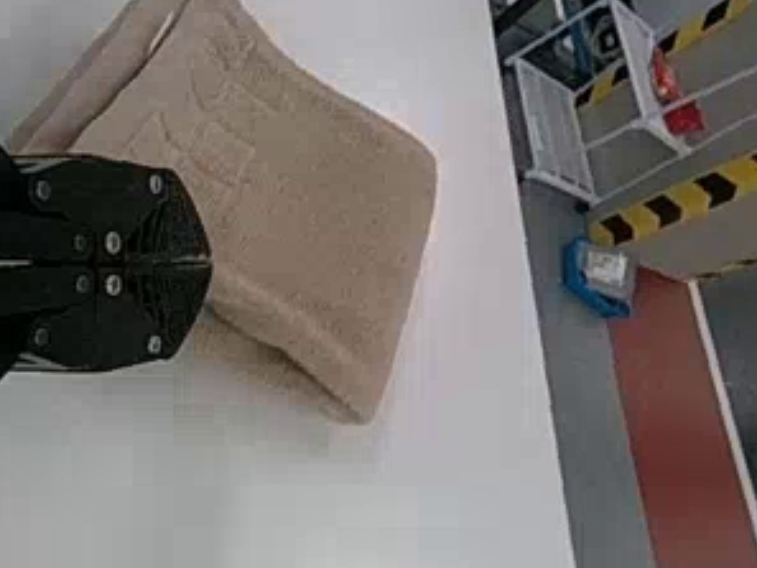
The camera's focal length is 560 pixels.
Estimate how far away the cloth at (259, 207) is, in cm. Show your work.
True span ≈ 20.0 cm
Edge pixels: (81, 62), (401, 323)
Apparent span = √((401 − 81)² + (323 − 62)²) = 413 px
Distance = focal length × true span ÷ apparent span = 560 × 20.0 ÷ 413 = 27.1 cm
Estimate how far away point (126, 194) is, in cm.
16.1
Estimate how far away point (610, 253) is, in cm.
206.3
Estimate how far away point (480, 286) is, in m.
0.42
